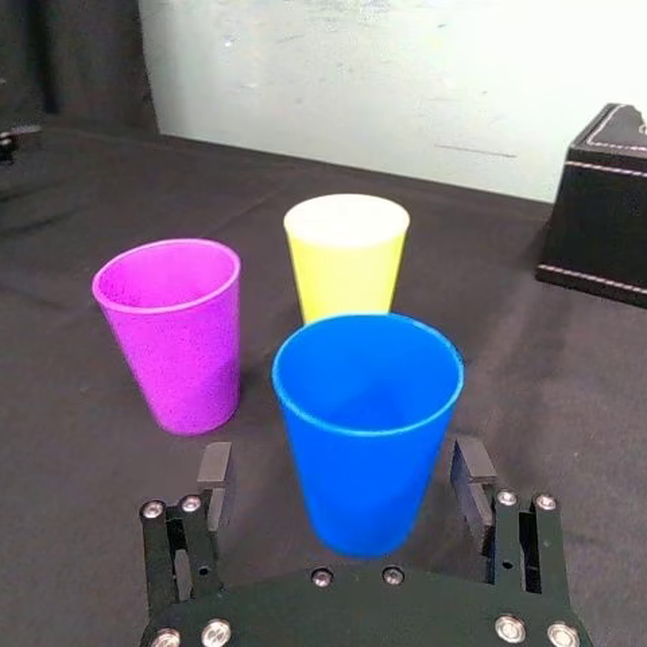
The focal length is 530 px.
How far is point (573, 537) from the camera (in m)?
0.21
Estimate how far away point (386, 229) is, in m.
0.29
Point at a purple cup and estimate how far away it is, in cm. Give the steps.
Position in the image: (167, 293)
Edges: (165, 240), (165, 429)
Span in the image = 429 - 240 = 189 px
Physical span ≈ 9.4 cm
Distance from the camera = focal length * physical span / span in the image = 530 * 9.4 / 189 = 26.4 cm
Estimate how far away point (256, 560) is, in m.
0.21
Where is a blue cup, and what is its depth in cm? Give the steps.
Position in the image: (368, 384)
Edges: (314, 527), (389, 314)
Span in the image = sqrt((389 - 314)^2 + (527 - 314)^2) = 226 px
Physical span ≈ 8.9 cm
Distance from the camera = focal length * physical span / span in the image = 530 * 8.9 / 226 = 20.9 cm
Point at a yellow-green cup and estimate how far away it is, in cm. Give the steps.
Position in the image: (348, 229)
Edges: (292, 262), (402, 247)
Span in the image = sqrt((402 - 292)^2 + (262 - 247)^2) = 111 px
Physical span ≈ 5.7 cm
Distance from the camera = focal length * physical span / span in the image = 530 * 5.7 / 111 = 27.2 cm
